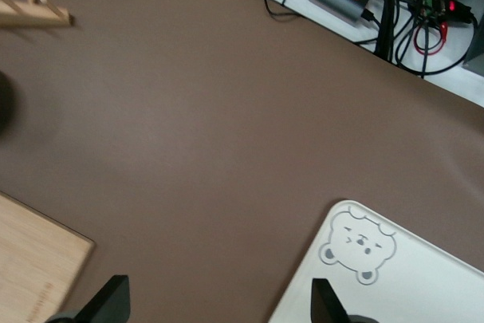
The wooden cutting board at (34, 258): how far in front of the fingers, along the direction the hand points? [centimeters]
30.7 cm from the fingertips.
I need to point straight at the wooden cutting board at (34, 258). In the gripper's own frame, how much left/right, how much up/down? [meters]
It's 0.311 m left and 0.090 m down in the gripper's frame.
